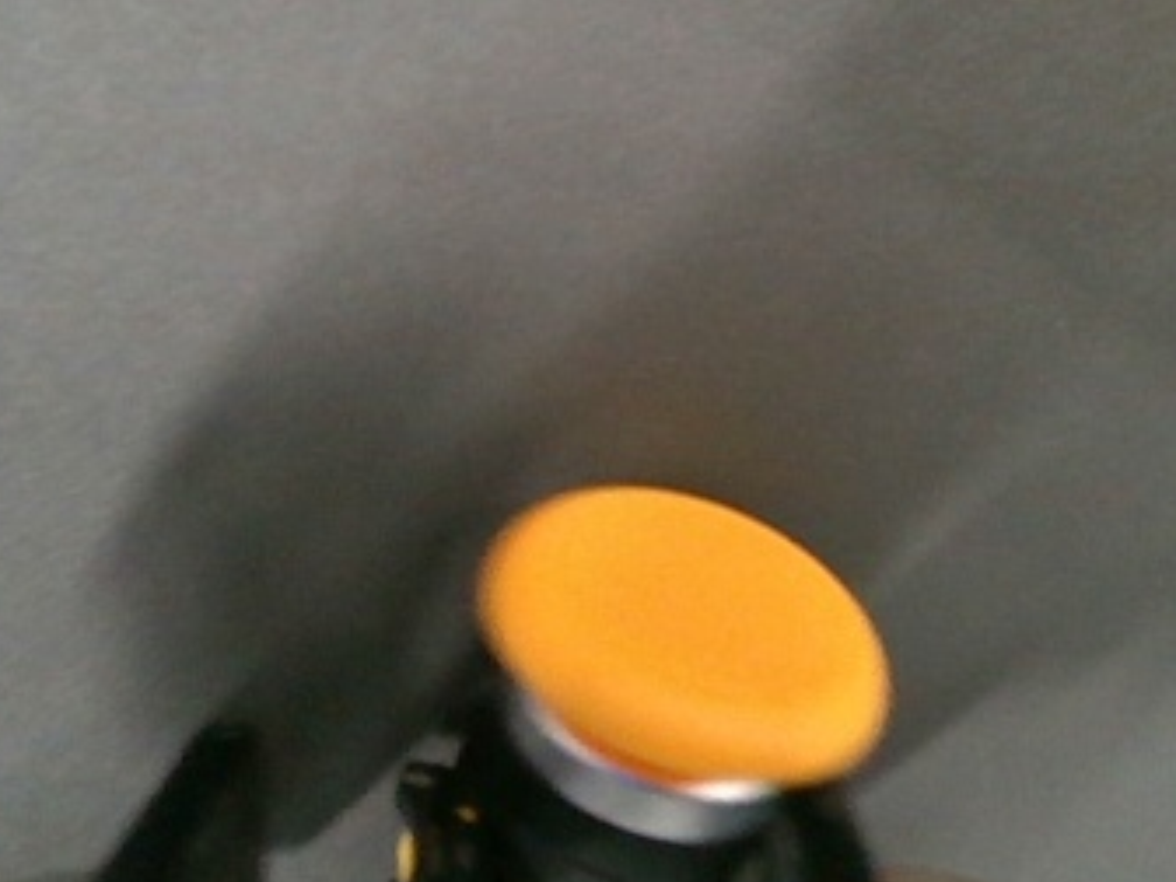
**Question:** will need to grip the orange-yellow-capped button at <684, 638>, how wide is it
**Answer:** 3.9 cm

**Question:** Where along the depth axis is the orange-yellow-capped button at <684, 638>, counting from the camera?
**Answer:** 12.4 cm

